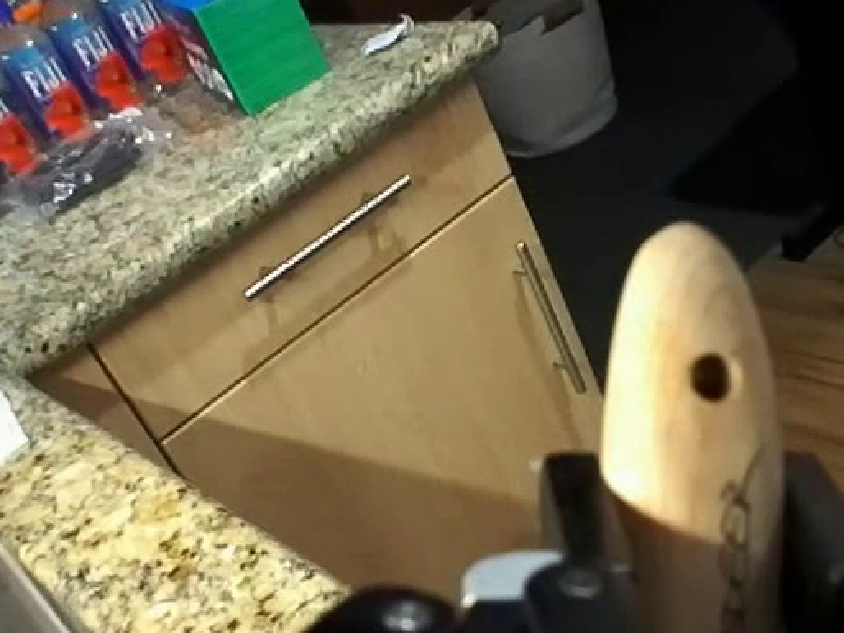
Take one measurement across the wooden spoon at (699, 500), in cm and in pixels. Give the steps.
Actual size ≈ 2.2 cm
Edges: (608, 500), (782, 500)
Size in the image = 782 − 608 = 174 px
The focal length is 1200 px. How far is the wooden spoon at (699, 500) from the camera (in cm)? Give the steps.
Depth = focal length × actual size ÷ size in the image = 1200 × 2.2 ÷ 174 = 15.2 cm
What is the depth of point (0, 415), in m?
0.845
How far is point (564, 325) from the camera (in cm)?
134.9
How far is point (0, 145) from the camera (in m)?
1.268
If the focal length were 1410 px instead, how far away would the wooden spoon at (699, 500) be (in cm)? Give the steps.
Depth = focal length × actual size ÷ size in the image = 1410 × 2.2 ÷ 174 = 17.8 cm
